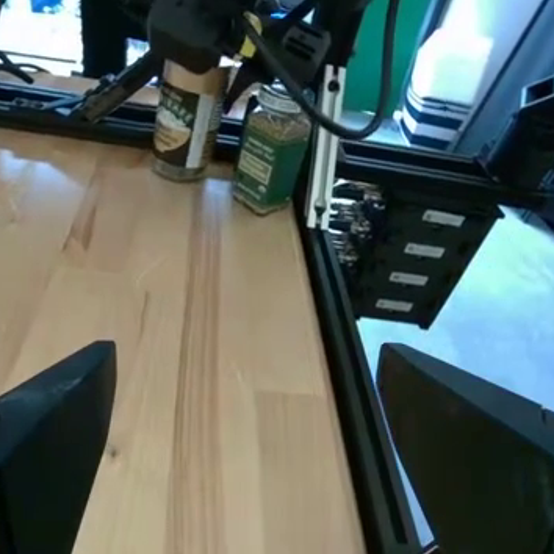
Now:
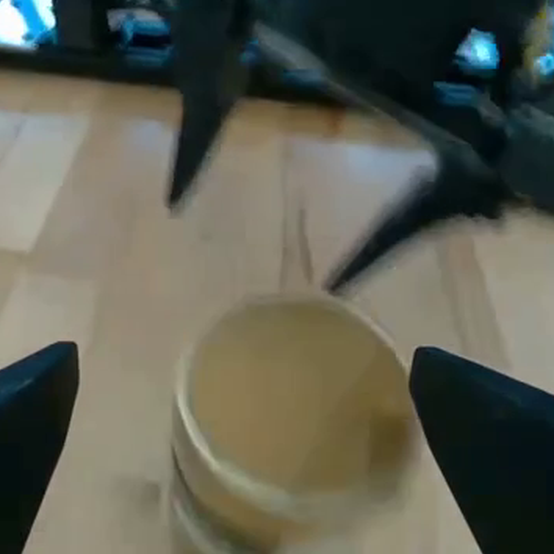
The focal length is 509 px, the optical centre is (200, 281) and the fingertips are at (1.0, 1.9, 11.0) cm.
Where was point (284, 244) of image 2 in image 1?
[73, 227]
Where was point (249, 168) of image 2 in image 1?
[64, 180]
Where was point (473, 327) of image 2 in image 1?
[199, 291]
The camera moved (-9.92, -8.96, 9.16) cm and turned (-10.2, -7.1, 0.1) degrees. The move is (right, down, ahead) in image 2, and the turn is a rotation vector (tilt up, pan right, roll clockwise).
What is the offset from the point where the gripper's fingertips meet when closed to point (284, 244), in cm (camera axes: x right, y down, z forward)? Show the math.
Match in image 1: (73, 227)
Lens distortion: small
Without the rotation = (73, 227) rotated by (10.2, 7.1, -0.1) degrees = (135, 135)
Parallax in x = 135 - 284 = -149 px
Pixels from centre = 135 - 200 = -65 px
Depth = (focal length × move right - pixels from centre × move ahead) / parallax = (509 × (-9.92) - (-65) × 9.16) / (-149) = (-5049.28 - (-595.4)) / (-149) = -4453.88 / (-149) = 29.9 cm
Right of the camera = (x - centre x) × depth / focal length = (284 - 200) × 29.9 / 509 = 4.9 cm
Down from the camera = (y - centre y) × depth / focal length = (244 - 281) × 29.9 / 509 = -2.2 cm
From the fingertips = (right, down, depth) - fingertips = (4.9, -2.2, 29.9) - (1.0, 1.9, 11.0) = (3.9, -4.1, 18.9) cm
Between the fingers? no
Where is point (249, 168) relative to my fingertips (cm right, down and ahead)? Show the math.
Match in image 1: (64, 180)
Lens distortion: small
Without the rotation = (64, 180) rotated by (10.2, 7.1, -0.1) degrees = (124, 85)
Parallax in x = 124 - 249 = -125 px
Pixels from centre = 124 - 200 = -76 px
Depth = (focal length × move right - pixels from centre × move ahead) / parallax = (509 × (-9.92) - (-76) × 9.16) / (-125) = (-5049.28 - (-696.16)) / (-125) = -4353.12 / (-125) = 34.8 cm
Right of the camera = (x - centre x) × depth / focal length = (249 - 200) × 34.8 / 509 = 3.4 cm
Down from the camera = (y - centre y) × depth / focal length = (168 - 281) × 34.8 / 509 = -7.7 cm
From the fingertips = (right, down, depth) - fingertips = (3.4, -7.7, 34.8) - (1.0, 1.9, 11.0) = (2.4, -9.6, 23.8) cm
Between the fingers? no
